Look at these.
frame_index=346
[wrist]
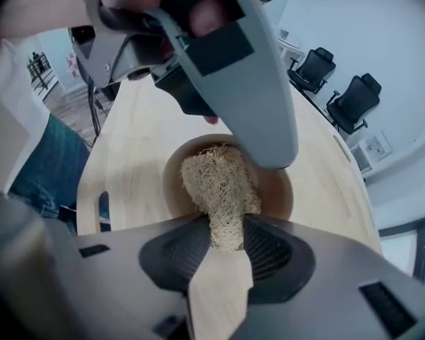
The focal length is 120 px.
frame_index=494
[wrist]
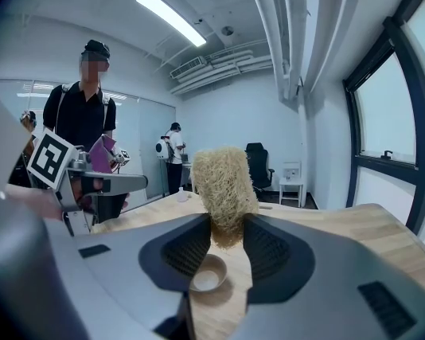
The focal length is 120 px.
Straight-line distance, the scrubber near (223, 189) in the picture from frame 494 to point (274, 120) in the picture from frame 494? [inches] Roughly 100.4 inches
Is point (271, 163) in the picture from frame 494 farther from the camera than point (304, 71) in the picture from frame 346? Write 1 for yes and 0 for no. 1
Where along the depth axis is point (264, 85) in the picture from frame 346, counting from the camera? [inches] Roughly 1.2 inches
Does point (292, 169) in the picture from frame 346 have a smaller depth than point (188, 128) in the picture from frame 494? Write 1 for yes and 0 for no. 1
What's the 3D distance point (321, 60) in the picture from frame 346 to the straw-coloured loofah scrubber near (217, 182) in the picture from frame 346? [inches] Roughly 98.3 inches
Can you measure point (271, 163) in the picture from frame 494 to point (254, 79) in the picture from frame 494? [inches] Roughly 76.1 inches
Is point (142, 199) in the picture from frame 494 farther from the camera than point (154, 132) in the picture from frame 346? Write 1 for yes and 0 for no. 1
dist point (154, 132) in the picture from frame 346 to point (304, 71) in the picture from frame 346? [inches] Roughly 94.1 inches
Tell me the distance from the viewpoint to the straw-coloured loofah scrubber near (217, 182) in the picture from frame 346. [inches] Roughly 4.1 inches
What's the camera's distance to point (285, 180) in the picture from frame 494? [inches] Roughly 74.8 inches
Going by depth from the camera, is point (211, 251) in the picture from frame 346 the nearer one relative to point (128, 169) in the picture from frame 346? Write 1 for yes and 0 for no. 1
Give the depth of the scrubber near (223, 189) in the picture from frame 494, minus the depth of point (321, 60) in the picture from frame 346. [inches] -32.3 inches
